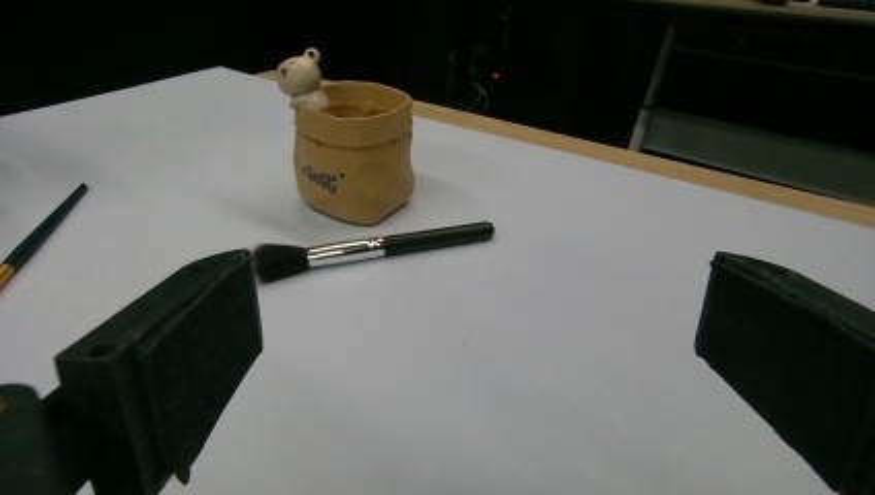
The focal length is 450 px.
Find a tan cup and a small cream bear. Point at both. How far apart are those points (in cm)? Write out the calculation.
Tan cup: pixel (353, 137), depth ≈ 26.8 cm
Small cream bear: pixel (300, 75), depth ≈ 26.9 cm
Difference across the image ≈ 5.0 cm
Depth difference = 26.9 - 26.8 = 0.1 cm
Straight-line distance = sqrt(difference across the image^2 + depth difference^2) = sqrt(5.0^2 + 0.1^2) = 5.0 cm
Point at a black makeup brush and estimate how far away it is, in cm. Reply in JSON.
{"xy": [281, 260], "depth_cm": 25.3}
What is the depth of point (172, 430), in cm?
6.0
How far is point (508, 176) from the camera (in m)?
0.38
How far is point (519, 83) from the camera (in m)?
1.93
